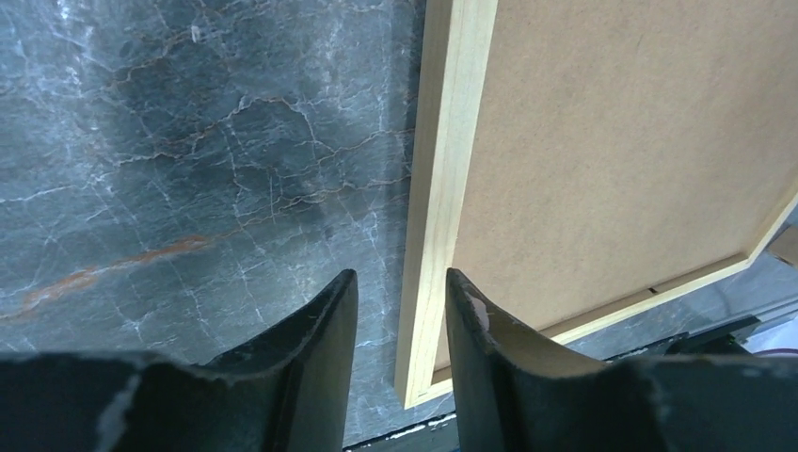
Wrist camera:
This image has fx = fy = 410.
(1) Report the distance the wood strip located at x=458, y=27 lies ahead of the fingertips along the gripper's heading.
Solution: around 3.5 cm
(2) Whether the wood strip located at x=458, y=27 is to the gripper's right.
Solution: yes
